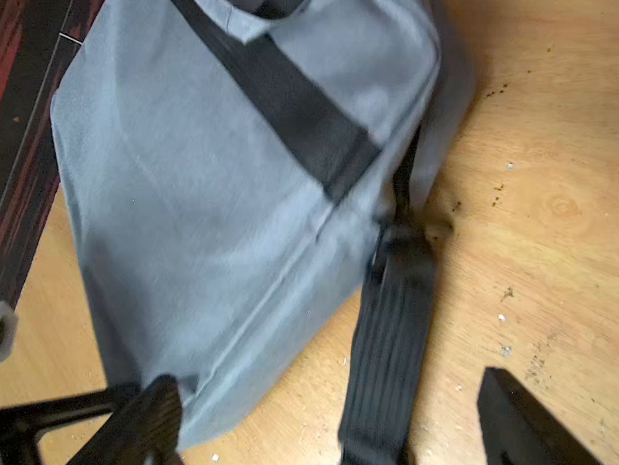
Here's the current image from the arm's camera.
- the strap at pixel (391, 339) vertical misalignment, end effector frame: 7.5 centimeters down
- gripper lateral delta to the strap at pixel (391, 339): 3.9 centimeters right
